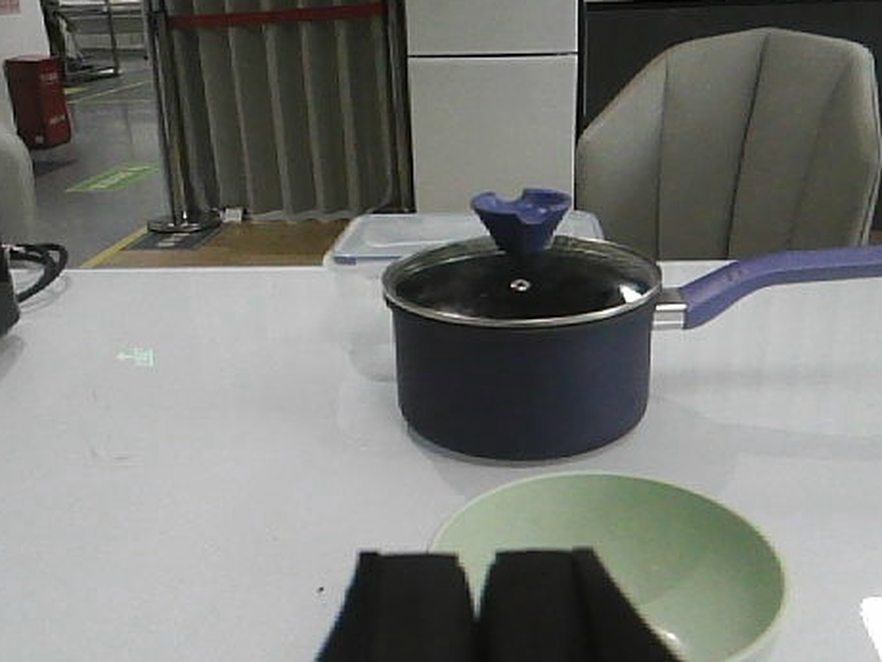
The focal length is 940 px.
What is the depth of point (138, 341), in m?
0.75
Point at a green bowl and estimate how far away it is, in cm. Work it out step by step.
Position in the image: (657, 571)
Edge pixels: (467, 506), (781, 611)
Span in the image = sqrt((781 - 467)^2 + (611 - 506)^2) = 331 px
Real span ≈ 13.2 cm
Distance from the camera = focal length * real span / span in the image = 940 * 13.2 / 331 = 37.5 cm
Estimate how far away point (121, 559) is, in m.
0.47
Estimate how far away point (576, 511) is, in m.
0.42
